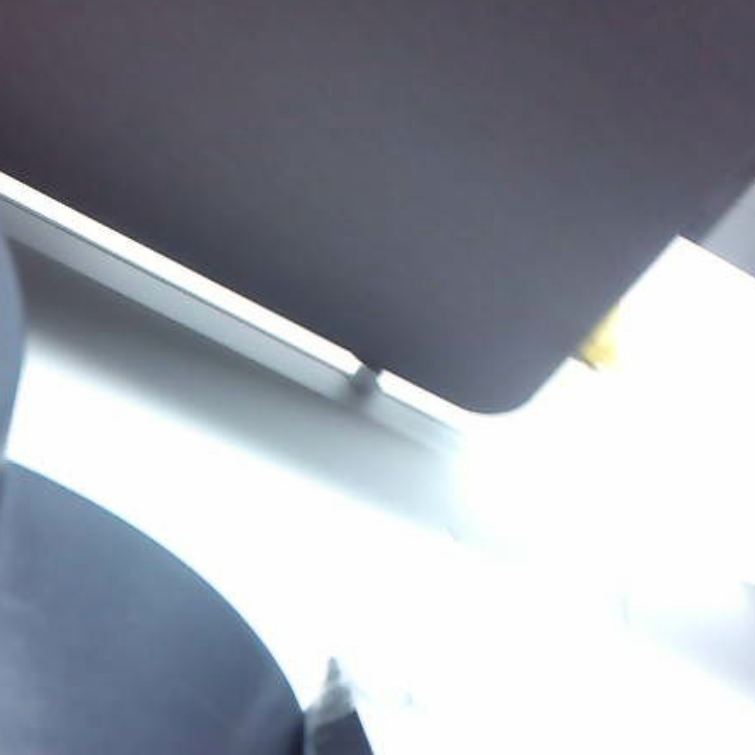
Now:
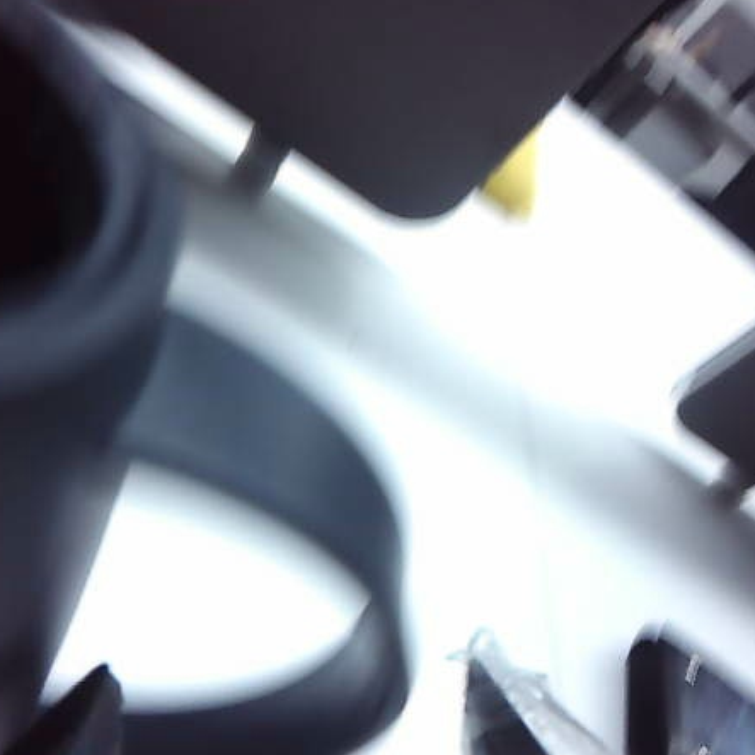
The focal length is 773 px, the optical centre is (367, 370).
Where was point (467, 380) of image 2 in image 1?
[558, 556]
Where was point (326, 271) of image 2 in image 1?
[422, 473]
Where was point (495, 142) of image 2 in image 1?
[554, 354]
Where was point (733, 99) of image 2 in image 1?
out of view
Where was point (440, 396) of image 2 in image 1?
[532, 578]
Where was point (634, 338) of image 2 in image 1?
[734, 471]
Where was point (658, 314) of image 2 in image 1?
out of view
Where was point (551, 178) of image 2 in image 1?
[637, 313]
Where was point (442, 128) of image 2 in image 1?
[506, 348]
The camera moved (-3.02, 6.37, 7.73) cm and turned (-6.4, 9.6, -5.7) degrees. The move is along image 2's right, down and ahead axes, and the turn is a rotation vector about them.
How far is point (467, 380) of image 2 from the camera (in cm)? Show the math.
Same point in image 1: (558, 556)
Lens distortion: small
With the camera's turn undone = (558, 556) rotated by (6.4, -9.6, 5.7) degrees = (408, 474)
Parallax in y = 474 - 380 = 94 px
Pixels from centre = 474 - 370 = 104 px
Depth = (focal length · move down - pixels from centre · move ahead) / parallax = (773 · 6.37 - 104 · 7.73) / 94 = (4924.01 - 803.92) / 94 = 4120.09 / 94 = 43.8 cm
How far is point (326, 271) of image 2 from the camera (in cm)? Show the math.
Same point in image 1: (422, 473)
Lens distortion: small
With the camera's turn undone = (422, 473) rotated by (6.4, -9.6, 5.7) degrees = (286, 385)
Parallax in y = 385 - 271 = 114 px
Pixels from centre = 385 - 370 = 15 px
Depth = (focal length · move down - pixels from centre · move ahead) / parallax = (773 · 6.37 - 15 · 7.73) / 114 = (4924.01 - 115.95) / 114 = 4808.06 / 114 = 42.2 cm
